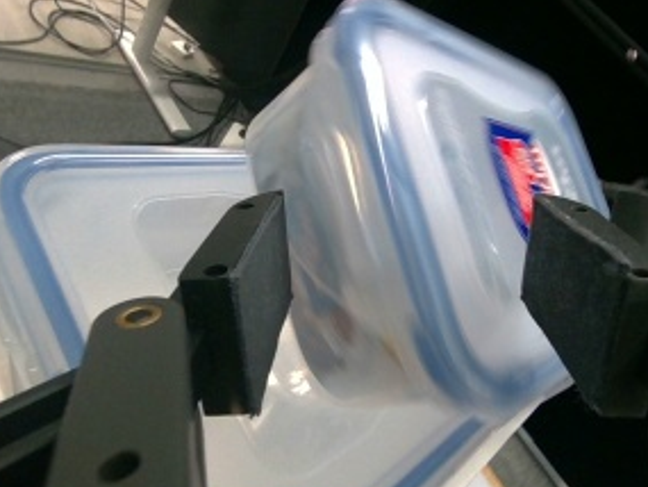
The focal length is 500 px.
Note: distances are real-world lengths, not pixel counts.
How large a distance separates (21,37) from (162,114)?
444 mm

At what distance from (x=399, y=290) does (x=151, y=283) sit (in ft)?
0.201

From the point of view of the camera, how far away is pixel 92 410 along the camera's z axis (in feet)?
0.202

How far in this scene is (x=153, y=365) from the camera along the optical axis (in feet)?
0.225

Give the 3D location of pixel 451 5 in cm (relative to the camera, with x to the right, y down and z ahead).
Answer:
(31.2, -58.2, 117.8)

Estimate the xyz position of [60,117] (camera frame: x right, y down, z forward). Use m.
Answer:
(-0.732, -0.354, 1.457)

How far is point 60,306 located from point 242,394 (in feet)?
0.170

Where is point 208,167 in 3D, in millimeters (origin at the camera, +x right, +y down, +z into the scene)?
(-37, -25, 167)

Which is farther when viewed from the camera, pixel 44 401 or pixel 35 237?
pixel 35 237

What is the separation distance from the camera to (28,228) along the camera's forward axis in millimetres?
120

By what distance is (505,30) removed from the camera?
109.4 cm

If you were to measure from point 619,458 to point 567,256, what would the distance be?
1.488 meters

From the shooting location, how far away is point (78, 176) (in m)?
0.137

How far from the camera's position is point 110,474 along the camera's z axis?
55mm

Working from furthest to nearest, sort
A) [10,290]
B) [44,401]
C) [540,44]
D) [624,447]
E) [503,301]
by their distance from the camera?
[624,447]
[540,44]
[503,301]
[10,290]
[44,401]

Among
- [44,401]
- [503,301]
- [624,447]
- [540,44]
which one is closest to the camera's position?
[44,401]

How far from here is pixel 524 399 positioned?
129mm

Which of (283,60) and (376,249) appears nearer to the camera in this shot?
(376,249)

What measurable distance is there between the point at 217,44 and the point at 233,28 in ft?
0.319

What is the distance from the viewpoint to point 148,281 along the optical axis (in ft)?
0.416

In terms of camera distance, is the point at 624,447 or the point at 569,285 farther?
the point at 624,447

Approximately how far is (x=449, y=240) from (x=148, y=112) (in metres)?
1.712

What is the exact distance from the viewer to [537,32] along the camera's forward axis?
104.0 cm
